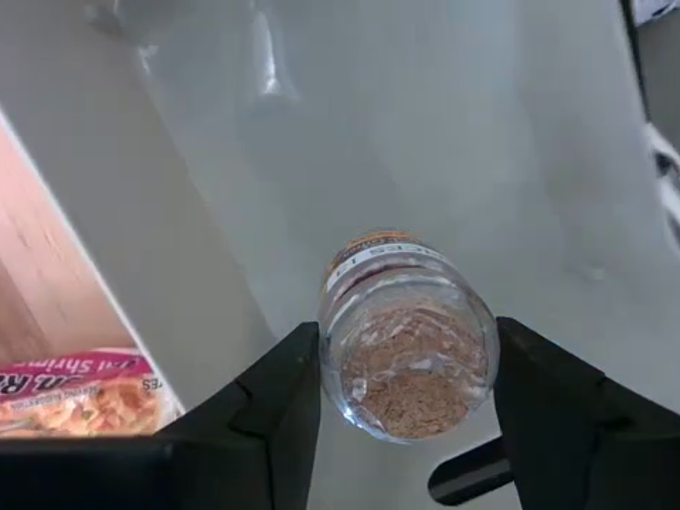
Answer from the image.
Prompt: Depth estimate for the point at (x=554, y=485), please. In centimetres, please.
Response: 7.1cm

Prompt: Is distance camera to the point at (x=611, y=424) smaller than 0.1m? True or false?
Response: true

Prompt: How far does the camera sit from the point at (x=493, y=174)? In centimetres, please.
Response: 17.2cm

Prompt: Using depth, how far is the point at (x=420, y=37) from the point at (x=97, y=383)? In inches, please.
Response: 6.1in

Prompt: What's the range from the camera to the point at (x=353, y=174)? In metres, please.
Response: 0.171m

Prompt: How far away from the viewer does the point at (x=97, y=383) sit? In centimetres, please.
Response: 14.1cm

